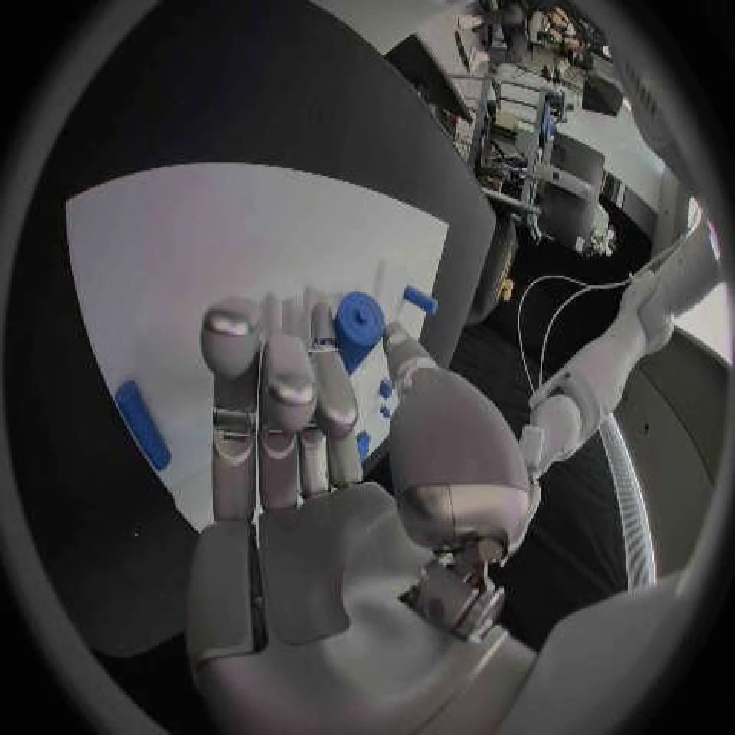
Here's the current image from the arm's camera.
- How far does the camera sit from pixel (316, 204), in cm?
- 11.9 centimeters
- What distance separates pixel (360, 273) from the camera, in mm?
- 177 millimeters
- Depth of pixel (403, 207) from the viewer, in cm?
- 18.1 centimeters
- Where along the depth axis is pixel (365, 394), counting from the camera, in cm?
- 28.6 centimeters
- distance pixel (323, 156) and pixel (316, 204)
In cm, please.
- 2.9 centimeters
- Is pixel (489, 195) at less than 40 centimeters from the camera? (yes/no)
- no
